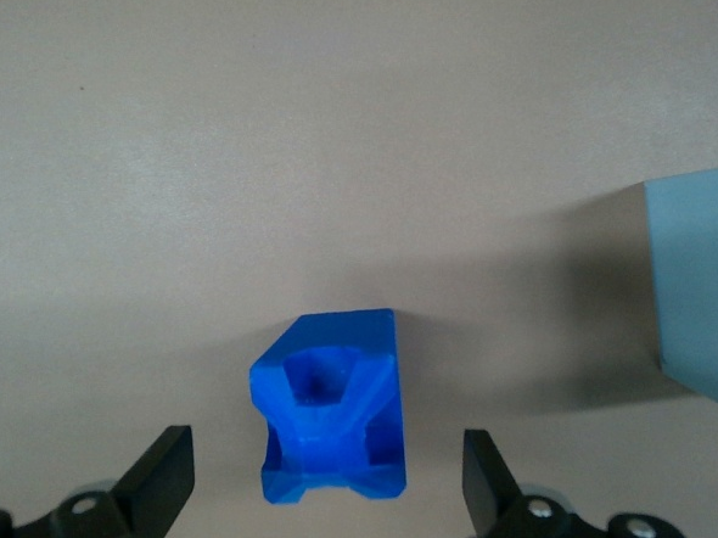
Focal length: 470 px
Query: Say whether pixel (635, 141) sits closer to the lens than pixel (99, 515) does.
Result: No
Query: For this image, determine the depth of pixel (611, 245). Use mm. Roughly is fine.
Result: 214
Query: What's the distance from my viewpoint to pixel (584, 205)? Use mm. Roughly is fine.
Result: 213
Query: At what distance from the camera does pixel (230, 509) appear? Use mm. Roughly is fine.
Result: 235
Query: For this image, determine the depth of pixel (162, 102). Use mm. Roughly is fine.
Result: 219
